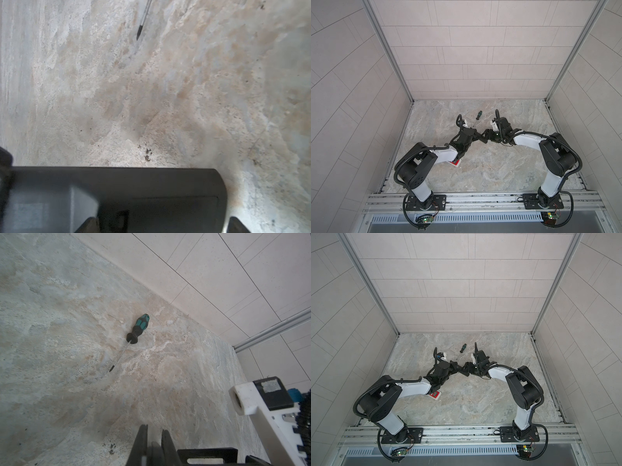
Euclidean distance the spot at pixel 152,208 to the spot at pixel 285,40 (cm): 11.6
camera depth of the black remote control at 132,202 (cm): 9.9
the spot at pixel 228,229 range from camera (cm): 8.3
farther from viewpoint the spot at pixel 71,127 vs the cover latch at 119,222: spot at pixel 71,127
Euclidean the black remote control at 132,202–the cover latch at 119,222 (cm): 1.2
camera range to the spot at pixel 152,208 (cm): 10.2
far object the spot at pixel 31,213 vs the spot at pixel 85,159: spot at pixel 85,159
